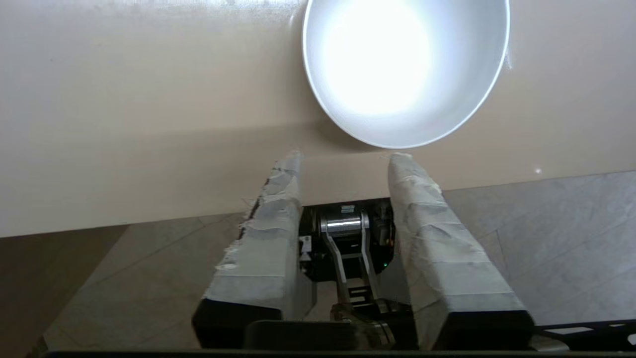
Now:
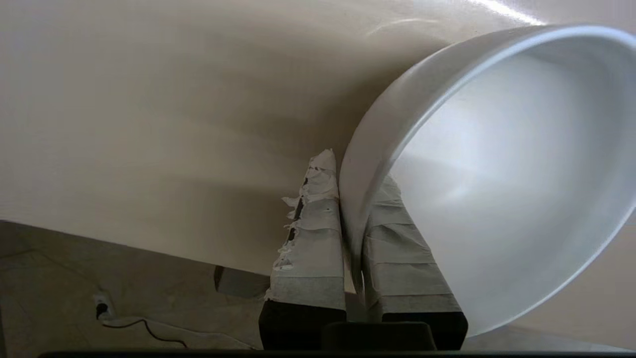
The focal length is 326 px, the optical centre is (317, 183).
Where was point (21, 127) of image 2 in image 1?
[90, 148]
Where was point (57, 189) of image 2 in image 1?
[124, 188]
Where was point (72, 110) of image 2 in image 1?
[120, 124]
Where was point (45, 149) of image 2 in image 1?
[109, 160]
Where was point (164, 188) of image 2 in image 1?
[195, 161]
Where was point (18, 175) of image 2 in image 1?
[96, 186]
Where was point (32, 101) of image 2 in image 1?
[93, 127]
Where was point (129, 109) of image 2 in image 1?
[156, 110]
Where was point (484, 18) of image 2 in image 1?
out of view
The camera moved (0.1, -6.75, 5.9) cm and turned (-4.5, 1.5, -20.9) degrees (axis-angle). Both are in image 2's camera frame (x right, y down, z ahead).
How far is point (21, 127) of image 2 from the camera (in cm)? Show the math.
Same point in image 1: (90, 148)
Lens distortion: small
Corrected for the turn = (90, 148) rotated by (4.5, -1.5, 20.9) degrees = (106, 38)
Shift in y = 38 - 127 = -89 px
Pixels from centre = 38 - 183 = -145 px
Depth = (focal length · move down - pixels from centre · move ahead) / shift = (326 · (-6.75) - (-145) · 5.9) / (-89) = (-2200.5 - (-855.5)) / (-89) = -1345 / (-89) = 15.1 cm
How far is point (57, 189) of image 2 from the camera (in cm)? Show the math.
Same point in image 1: (124, 188)
Lens distortion: small
Corrected for the turn = (124, 188) rotated by (4.5, -1.5, 20.9) degrees = (126, 90)
Shift in y = 90 - 189 = -99 px
Pixels from centre = 90 - 183 = -93 px
Depth = (focal length · move down - pixels from centre · move ahead) / shift = (326 · (-6.75) - (-93) · 5.9) / (-99) = (-2200.5 - (-548.7)) / (-99) = -1651.8 / (-99) = 16.7 cm
